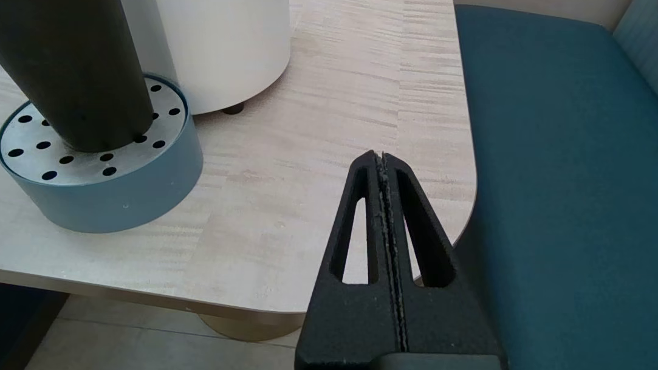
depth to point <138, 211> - 26.9 centimeters
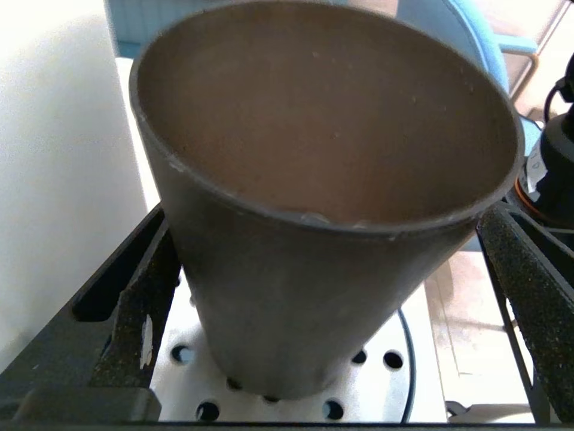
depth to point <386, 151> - 15.5 centimeters
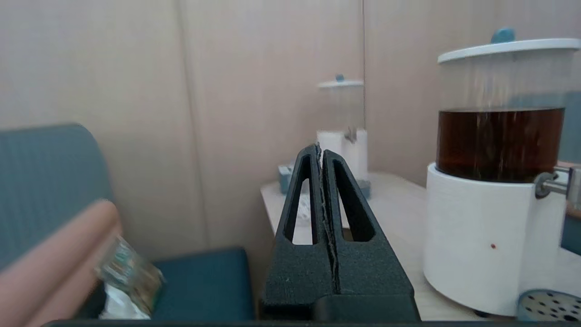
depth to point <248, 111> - 139.0 centimeters
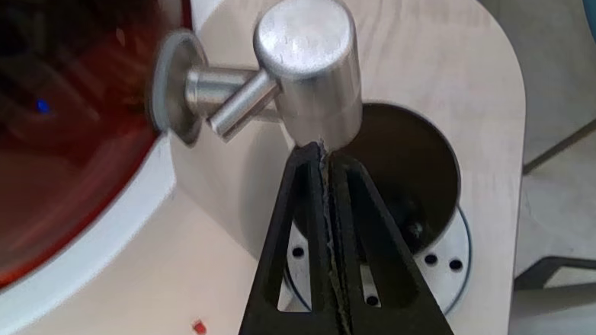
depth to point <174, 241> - 17.5 centimeters
